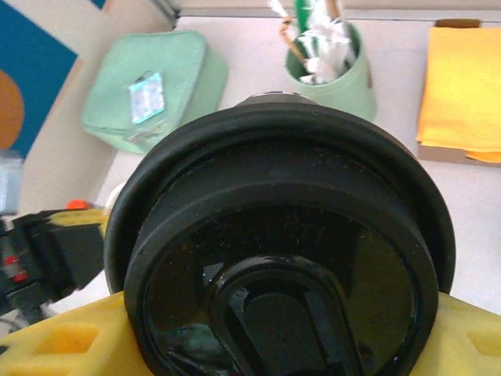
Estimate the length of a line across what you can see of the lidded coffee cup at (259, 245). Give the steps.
Real span ≈ 8.7 cm
Opposite edges: (105, 245), (455, 245)
Apparent span = 455 − 105 = 350 px
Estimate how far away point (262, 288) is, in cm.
7.4
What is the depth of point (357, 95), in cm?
48.2
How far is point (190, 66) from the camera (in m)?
0.63
